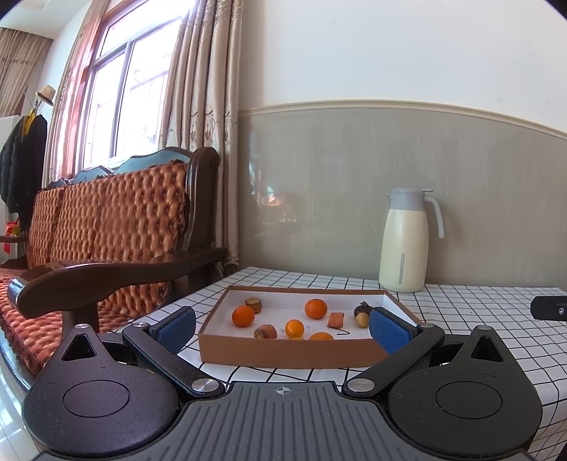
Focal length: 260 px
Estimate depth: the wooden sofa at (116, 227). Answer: It's roughly 878 millimetres from the lens.
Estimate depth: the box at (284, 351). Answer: It's roughly 337 millimetres from the lens.
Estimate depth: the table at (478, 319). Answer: It's roughly 452 millimetres from the lens.
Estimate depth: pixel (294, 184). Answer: It's roughly 878 millimetres from the lens.
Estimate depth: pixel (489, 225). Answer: It's roughly 671 millimetres from the lens.
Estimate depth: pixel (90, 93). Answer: It's roughly 1432 millimetres from the lens.
